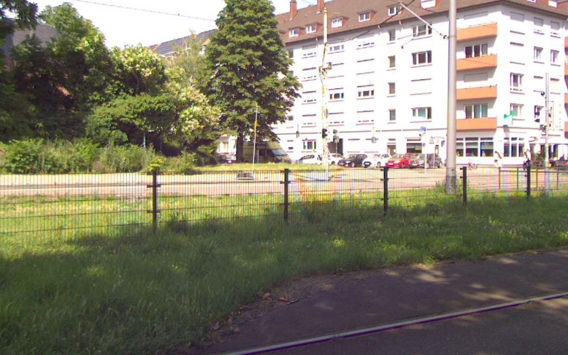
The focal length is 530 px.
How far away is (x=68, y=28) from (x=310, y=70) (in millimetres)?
37470

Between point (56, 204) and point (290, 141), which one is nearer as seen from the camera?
point (56, 204)

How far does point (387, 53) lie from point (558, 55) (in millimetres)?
17447

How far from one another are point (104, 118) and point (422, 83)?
35682mm

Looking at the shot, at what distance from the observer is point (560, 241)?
8622 millimetres

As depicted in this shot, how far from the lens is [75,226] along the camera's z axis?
29.6ft

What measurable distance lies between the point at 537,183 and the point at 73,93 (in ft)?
98.2

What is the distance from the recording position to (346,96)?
63617 mm

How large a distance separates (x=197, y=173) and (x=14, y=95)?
539 inches

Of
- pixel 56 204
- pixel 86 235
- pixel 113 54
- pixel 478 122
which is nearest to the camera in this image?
pixel 86 235

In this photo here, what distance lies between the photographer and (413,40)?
57325 mm

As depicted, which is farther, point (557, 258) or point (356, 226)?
point (356, 226)

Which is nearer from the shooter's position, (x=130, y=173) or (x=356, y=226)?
(x=356, y=226)

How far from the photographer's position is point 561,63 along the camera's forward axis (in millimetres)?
57765

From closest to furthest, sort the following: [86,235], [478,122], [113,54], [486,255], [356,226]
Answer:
1. [486,255]
2. [86,235]
3. [356,226]
4. [113,54]
5. [478,122]

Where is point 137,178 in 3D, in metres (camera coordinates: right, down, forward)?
(-7.40, 0.04, 26.03)

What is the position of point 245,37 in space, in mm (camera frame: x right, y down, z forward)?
(-3401, -11792, 45609)

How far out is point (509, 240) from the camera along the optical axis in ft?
26.7

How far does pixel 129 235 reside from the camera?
8.24 m

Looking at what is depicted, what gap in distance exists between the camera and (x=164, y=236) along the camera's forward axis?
776 cm

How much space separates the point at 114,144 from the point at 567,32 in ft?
160

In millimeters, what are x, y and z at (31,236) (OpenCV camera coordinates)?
(-3778, 854, 7632)

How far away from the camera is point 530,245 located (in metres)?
8.24
